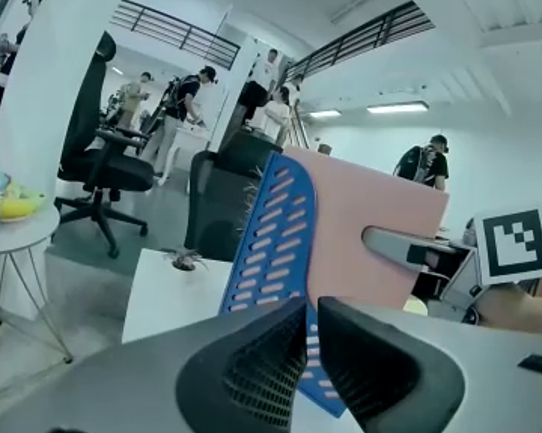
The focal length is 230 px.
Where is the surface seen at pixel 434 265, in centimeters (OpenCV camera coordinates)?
(15.9, 5.4, 19.2)

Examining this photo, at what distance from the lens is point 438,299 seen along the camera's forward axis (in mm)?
194

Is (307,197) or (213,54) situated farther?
(213,54)

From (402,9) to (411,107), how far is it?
1.472 metres

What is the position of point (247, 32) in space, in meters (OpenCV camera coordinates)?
(-0.867, -5.330, 5.444)

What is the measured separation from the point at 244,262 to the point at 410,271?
0.790 feet

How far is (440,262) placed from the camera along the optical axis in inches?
7.40

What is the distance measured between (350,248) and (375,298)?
67 millimetres

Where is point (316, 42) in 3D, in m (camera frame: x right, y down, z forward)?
(1.199, -5.056, 5.394)

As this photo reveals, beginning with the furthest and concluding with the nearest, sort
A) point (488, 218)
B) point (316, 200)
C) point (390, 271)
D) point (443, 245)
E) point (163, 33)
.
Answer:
point (163, 33), point (316, 200), point (390, 271), point (443, 245), point (488, 218)

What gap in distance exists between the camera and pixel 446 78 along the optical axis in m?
1.949

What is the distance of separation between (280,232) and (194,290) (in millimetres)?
248

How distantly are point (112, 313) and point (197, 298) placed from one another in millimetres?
736

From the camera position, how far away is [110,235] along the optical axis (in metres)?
1.165

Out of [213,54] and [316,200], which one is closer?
[316,200]

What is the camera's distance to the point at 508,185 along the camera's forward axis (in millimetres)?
1698

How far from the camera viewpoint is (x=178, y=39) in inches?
187.84

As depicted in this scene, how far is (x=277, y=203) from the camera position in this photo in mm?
324

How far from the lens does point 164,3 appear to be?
4.225 metres

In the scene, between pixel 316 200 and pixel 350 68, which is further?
pixel 350 68

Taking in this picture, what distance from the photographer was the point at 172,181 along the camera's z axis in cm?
305.1

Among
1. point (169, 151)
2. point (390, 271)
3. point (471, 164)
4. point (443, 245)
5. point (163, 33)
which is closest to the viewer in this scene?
point (443, 245)

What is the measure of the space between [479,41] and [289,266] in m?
2.427
